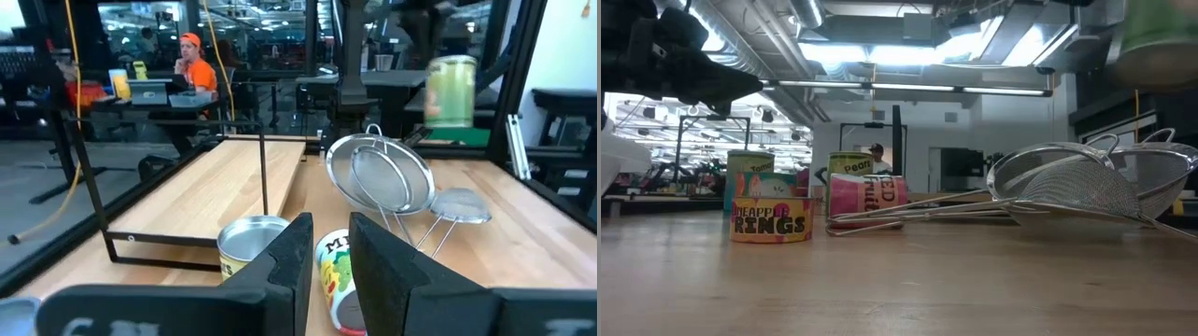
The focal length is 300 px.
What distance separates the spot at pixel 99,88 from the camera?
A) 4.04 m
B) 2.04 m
B)
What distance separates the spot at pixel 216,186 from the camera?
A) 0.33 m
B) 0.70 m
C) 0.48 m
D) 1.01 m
C)
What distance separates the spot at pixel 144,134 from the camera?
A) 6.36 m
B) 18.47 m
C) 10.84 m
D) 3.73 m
D)
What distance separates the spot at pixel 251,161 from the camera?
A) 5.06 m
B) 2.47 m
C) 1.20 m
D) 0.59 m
D)
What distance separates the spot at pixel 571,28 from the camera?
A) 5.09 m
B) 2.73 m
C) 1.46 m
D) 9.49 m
B)
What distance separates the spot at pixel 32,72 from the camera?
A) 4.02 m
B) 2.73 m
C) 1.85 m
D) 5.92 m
C)
